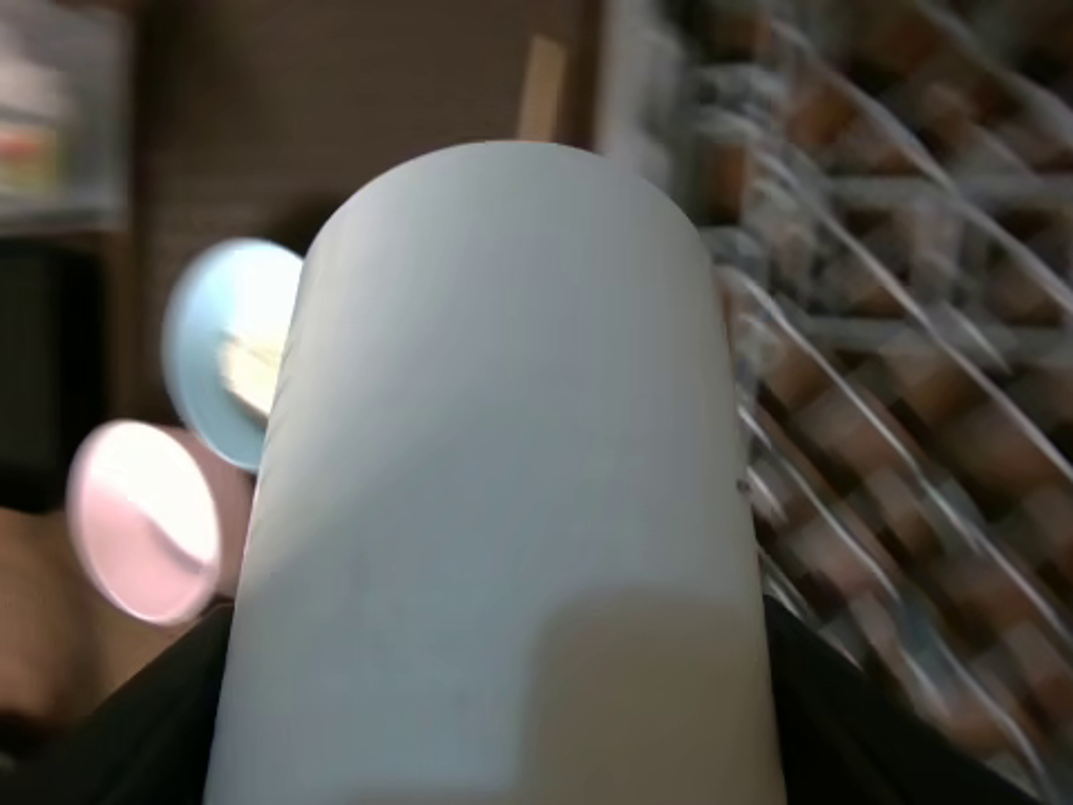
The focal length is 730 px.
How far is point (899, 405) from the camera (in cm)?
29.1
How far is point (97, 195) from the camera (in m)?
0.478
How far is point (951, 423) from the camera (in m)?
0.285
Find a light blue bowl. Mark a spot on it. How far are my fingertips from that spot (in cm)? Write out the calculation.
Where the fingertips would meet: pixel (476, 665), depth ≈ 9.5 cm
Light blue bowl: pixel (249, 264), depth ≈ 39.8 cm
Ahead = object depth - fingertip depth = 39.8 - 9.5 = 30.3 cm
Right of the fingertips ≈ -12.6 cm
Down from the fingertips ≈ -10.8 cm
Total distance = √(ahead² + right² + down²) = √(30.3² + (-12.6)² + (-10.8)²) = 34.5 cm
